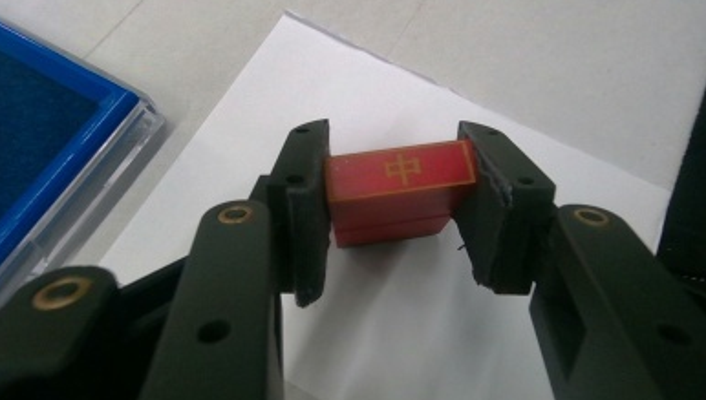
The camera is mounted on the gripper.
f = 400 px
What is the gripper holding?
The gripper is holding a small red block with a gold symbol on it.
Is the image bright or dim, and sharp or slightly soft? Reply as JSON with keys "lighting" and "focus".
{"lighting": "dim", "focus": "slightly soft"}
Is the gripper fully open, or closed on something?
Closed on something
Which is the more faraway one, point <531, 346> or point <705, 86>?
point <705, 86>
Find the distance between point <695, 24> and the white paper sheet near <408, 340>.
167 mm
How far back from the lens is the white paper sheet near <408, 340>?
114 mm
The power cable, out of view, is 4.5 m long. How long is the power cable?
4.5 m
